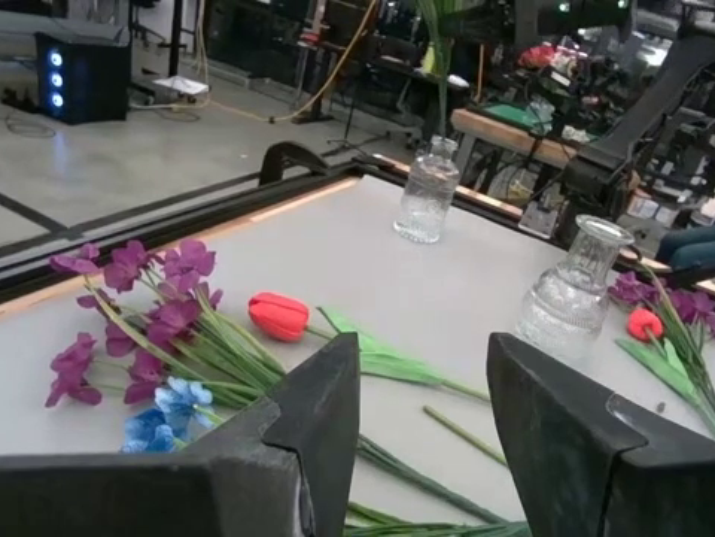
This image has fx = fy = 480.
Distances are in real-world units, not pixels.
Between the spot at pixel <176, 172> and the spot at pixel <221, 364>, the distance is 3.1m.
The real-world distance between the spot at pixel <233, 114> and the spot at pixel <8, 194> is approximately 2.7m.
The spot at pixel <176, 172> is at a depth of 3.2m.
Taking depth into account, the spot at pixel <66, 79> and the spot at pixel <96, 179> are 1.1m apart.
